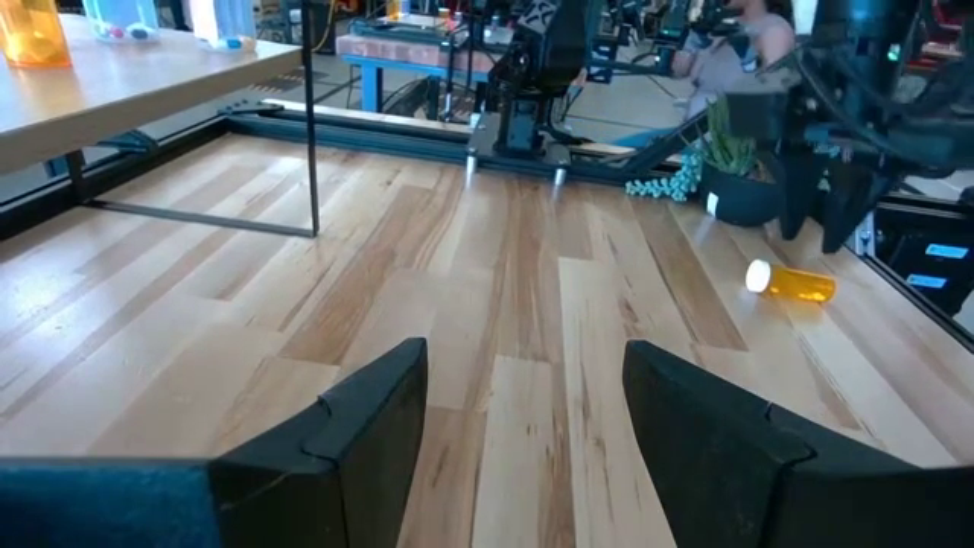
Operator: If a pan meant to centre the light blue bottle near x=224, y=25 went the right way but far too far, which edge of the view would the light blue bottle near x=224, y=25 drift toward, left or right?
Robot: Right.
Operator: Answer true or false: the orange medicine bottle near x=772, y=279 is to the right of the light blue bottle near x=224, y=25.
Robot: True.
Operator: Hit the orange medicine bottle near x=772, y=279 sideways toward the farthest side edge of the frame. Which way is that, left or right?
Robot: Left.
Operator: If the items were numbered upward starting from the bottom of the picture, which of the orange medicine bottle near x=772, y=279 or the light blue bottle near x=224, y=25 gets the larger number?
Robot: The light blue bottle.
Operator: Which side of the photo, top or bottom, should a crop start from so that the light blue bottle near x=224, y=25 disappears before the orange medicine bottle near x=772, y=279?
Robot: Top.
